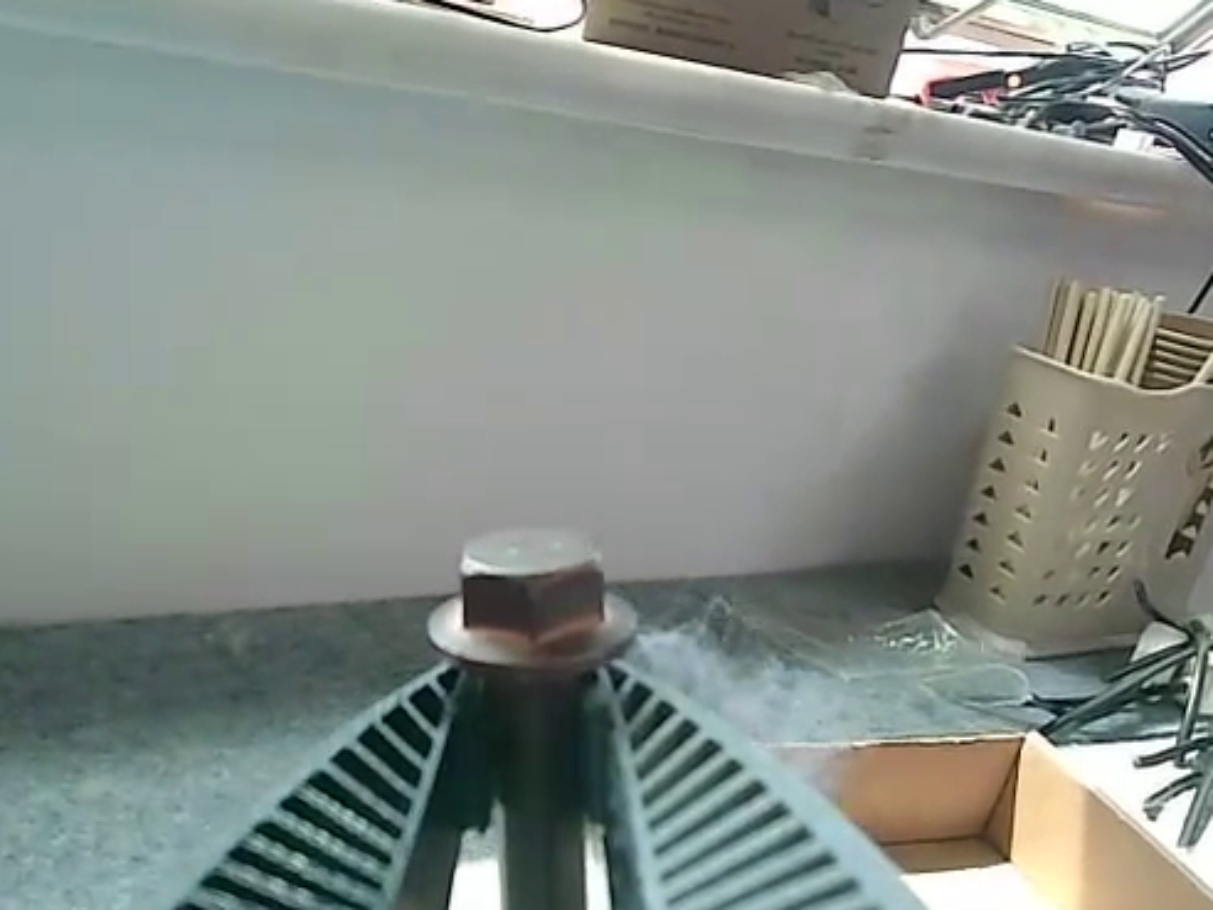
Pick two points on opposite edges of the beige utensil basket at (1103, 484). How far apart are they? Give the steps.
Physical span ~ 15.6 cm
Edges: (1060, 652), (1138, 387)
Span in the image = sqrt((1138 - 1060)**2 + (652 - 387)**2) = 276 px
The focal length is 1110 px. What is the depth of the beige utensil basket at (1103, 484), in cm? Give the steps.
Distance from the camera = focal length * physical span / span in the image = 1110 * 15.6 / 276 = 62.7 cm
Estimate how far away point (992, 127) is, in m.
0.582
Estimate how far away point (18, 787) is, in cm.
38.2
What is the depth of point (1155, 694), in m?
0.595
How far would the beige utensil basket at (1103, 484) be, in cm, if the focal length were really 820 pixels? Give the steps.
Distance from the camera = focal length * physical span / span in the image = 820 * 15.6 / 276 = 46.3 cm
